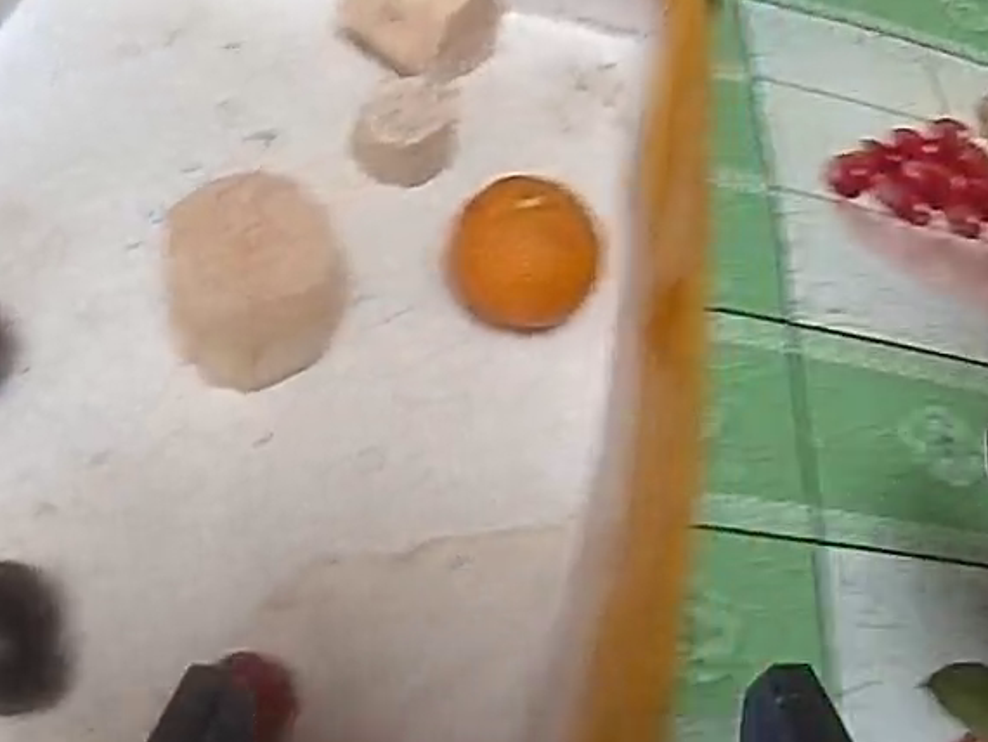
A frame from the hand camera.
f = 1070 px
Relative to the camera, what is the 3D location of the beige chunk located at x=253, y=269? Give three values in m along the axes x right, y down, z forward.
(-0.045, -0.026, 0.195)
